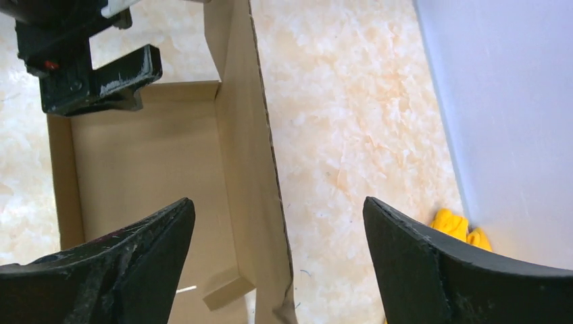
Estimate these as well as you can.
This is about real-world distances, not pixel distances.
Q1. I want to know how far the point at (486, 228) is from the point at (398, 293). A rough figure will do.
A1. The Euclidean distance from the point at (486, 228) to the point at (398, 293) measures 0.57 m.

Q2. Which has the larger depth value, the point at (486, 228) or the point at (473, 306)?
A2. Of the point at (486, 228) and the point at (473, 306), the camera is farther from the point at (486, 228).

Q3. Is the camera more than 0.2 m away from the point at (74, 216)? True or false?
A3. True

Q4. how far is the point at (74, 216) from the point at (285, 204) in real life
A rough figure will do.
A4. The point at (74, 216) lies at a distance from the point at (285, 204) of about 0.26 m.

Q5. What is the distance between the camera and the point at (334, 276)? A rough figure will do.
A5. From where the picture was taken, the point at (334, 276) is about 0.46 m away.

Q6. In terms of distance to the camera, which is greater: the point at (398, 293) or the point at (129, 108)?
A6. From the camera's viewpoint, the farther of the point at (398, 293) and the point at (129, 108) is the point at (129, 108).

